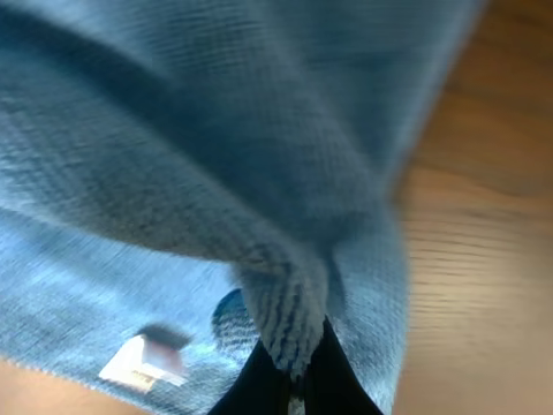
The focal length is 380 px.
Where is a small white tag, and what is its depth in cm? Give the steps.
Location: (146, 361)
Edges: (116, 354), (184, 378)
Size in the image = √((184 − 116)² + (378 − 354)²) = 72 px
True size ≈ 2.8 cm
Depth = focal length × true size / size in the image = 380 × 2.8 / 72 = 14.8 cm
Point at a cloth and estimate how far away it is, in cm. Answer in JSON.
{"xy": [173, 136], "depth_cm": 11.3}
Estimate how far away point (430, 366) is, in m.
0.221
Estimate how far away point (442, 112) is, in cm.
14.0
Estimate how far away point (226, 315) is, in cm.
13.3
